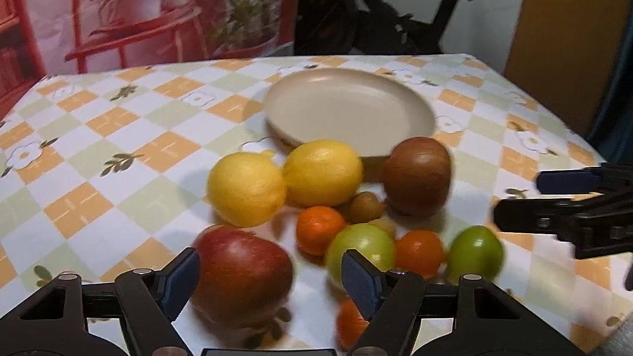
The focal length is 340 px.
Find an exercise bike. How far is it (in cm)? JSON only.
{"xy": [330, 20], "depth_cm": 134.2}
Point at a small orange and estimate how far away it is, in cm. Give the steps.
Position in the image: (317, 223)
Opposite edges: (300, 248), (332, 208)
Apparent size = sqrt((332 - 300)^2 + (248 - 208)^2) = 51 px
Actual size ≈ 3.7 cm
Depth = focal length * actual size / apparent size = 340 * 3.7 / 51 = 24.7 cm
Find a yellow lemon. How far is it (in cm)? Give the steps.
Position in the image: (247, 190)
Opposite edges: (206, 189), (285, 189)
Apparent size = 285 - 206 = 79 px
Actual size ≈ 5.8 cm
Depth = focal length * actual size / apparent size = 340 * 5.8 / 79 = 25.0 cm
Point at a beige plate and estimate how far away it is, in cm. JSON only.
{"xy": [371, 112], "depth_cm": 39.8}
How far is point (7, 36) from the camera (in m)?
0.55
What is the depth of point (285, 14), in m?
1.29
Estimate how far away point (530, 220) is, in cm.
14.5
